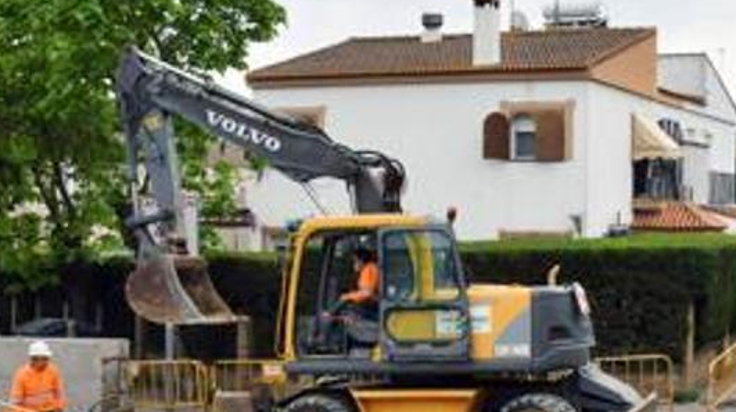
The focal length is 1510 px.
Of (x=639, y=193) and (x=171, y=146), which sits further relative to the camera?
(x=639, y=193)

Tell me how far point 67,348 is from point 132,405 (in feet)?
4.20

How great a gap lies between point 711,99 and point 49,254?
27.5 metres

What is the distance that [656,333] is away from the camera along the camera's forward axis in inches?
937

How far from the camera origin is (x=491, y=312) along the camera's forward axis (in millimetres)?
16935

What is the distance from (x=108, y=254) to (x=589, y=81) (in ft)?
37.5

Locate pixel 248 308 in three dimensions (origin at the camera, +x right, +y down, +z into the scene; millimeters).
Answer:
(-2182, 1888, 28325)

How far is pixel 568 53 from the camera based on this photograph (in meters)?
35.9

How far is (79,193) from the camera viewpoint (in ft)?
100

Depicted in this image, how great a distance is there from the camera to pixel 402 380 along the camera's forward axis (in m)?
17.3

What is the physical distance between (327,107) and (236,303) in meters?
9.61

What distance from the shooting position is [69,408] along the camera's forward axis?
63.4 feet

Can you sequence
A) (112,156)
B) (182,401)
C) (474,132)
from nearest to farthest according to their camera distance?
(182,401), (112,156), (474,132)

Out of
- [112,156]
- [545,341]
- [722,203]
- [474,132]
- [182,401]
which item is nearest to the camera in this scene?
[545,341]

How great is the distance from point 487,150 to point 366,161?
16328 mm

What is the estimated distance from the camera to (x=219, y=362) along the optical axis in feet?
85.6

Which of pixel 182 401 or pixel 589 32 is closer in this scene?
pixel 182 401

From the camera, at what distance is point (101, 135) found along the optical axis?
93.8 ft

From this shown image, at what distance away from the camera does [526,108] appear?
3441cm

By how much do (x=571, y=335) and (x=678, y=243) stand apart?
7248 mm

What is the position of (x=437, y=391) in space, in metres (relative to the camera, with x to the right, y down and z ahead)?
(0.79, 2.10, 17.15)

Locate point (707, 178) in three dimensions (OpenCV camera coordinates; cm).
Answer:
(1059, -85, 4645)

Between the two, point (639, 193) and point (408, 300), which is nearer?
point (408, 300)
